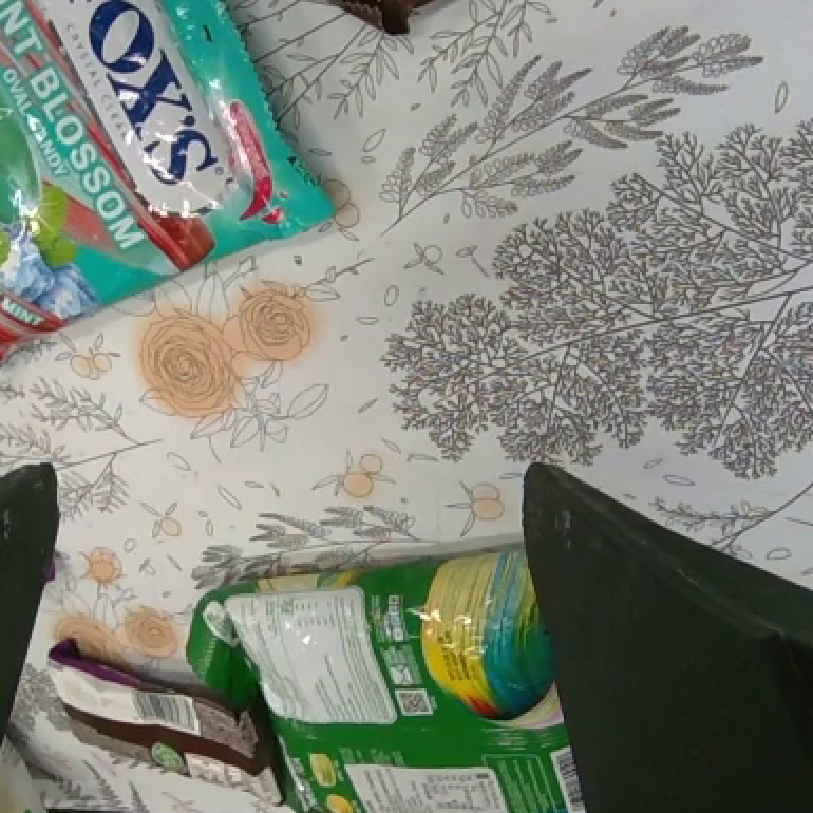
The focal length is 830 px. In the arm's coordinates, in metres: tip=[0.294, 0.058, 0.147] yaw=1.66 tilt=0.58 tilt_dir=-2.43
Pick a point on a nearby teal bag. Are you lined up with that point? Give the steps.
Nearby teal bag: pixel (51, 115)
Where the gripper would land: (445, 278)
Offset right in the image ≈ -0.123 m
Offset up in the image ≈ 0.049 m
Image right, in the arm's axes = (cos(yaw), sin(yaw)) = (cos(1.66), sin(1.66)) = (-0.089, 0.996)
Image up, in the arm's axes = (-sin(yaw), cos(yaw)) = (-0.996, -0.089)
Move = offset right × image right + offset up × image up = -0.123 × (-0.089, 0.996) + 0.049 × (-0.996, -0.089) = (-0.038, -0.127) m
New position = tip + move = (0.294, 0.058) + (-0.038, -0.127) = (0.256, -0.069) m
Distance to move = √((-0.038)² + (-0.127)²) = 0.133 m
Lined up (within 0.02 m)? 0.133 ≥ 0.02, so no
